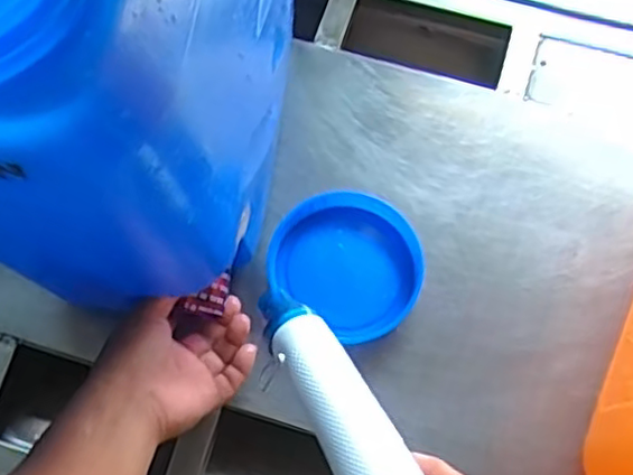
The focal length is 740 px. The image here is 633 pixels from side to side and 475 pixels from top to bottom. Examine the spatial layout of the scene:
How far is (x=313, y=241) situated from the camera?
24.18 inches

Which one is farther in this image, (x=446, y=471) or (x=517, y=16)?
(x=517, y=16)

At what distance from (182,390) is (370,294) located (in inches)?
7.02

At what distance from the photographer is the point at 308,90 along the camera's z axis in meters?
0.651

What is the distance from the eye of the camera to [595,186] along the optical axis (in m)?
0.621

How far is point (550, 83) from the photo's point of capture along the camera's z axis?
64.7 centimetres

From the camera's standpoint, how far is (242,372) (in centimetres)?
54.9

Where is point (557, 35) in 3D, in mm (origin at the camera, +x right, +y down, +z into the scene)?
(218, -183, 665)

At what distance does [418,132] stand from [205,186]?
0.315 m

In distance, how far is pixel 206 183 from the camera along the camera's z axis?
36.4 centimetres

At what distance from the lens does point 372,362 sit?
595 millimetres

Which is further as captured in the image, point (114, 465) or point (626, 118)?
point (626, 118)

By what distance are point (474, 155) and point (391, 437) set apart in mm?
290

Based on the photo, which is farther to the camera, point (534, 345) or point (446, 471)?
point (534, 345)

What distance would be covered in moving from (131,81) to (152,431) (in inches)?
10.64

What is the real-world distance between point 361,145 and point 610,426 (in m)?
0.297

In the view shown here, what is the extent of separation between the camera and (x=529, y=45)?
2.156 feet

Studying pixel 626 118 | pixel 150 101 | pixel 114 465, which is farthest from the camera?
pixel 626 118

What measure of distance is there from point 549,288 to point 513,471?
14.7 centimetres

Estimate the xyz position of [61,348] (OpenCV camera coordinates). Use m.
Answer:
(-0.210, 0.092, 0.610)

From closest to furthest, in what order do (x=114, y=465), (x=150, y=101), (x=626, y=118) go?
(x=150, y=101), (x=114, y=465), (x=626, y=118)

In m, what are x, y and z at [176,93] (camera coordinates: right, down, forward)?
(-0.053, -0.054, 0.281)

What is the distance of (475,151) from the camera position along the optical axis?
2.072ft
